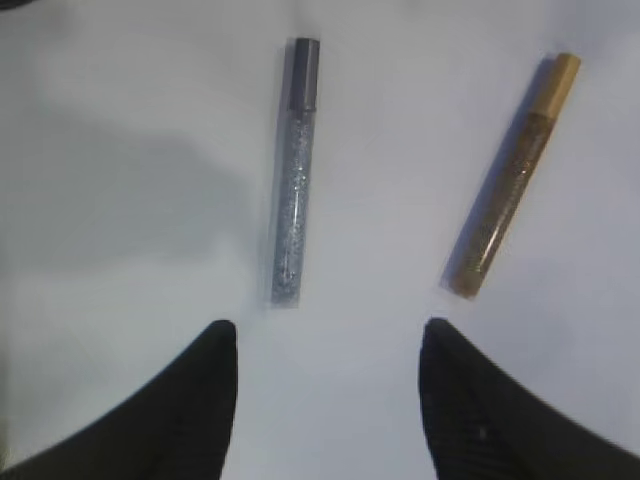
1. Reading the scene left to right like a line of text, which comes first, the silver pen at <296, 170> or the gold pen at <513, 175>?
The silver pen.
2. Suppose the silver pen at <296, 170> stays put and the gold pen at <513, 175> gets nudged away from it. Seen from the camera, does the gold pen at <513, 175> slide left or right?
Right.
